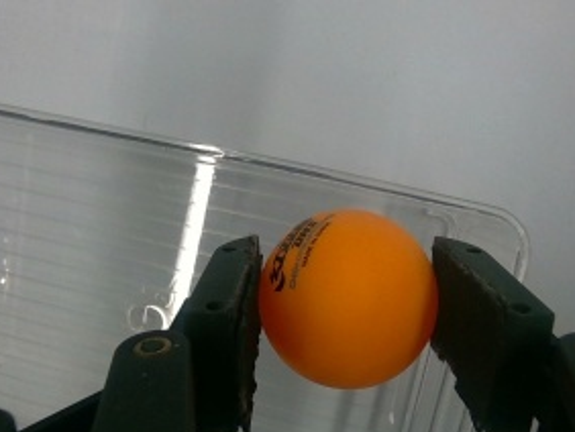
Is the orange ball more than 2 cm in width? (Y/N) Y
